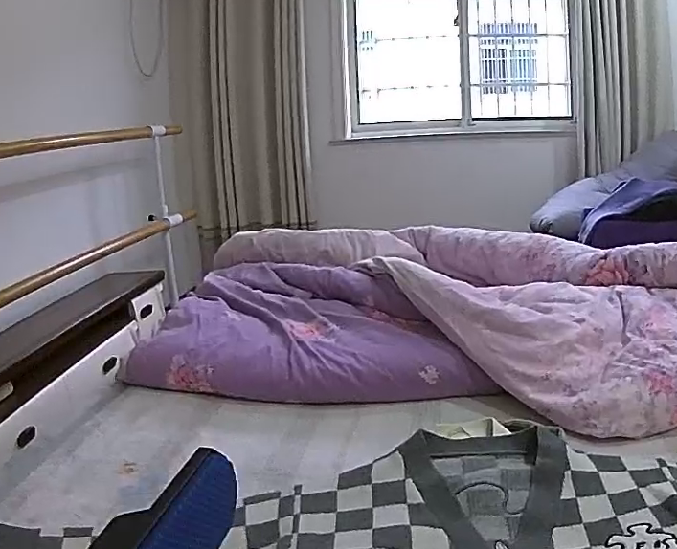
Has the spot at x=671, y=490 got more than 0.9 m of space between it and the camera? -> No
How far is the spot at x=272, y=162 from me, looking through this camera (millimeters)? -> 3375 mm
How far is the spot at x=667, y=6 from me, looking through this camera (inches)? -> 109.7 in
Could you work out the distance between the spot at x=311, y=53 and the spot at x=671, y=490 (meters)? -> 3.147 m
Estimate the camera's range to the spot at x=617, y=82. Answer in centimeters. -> 291.5 cm
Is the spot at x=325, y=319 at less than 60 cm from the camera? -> No
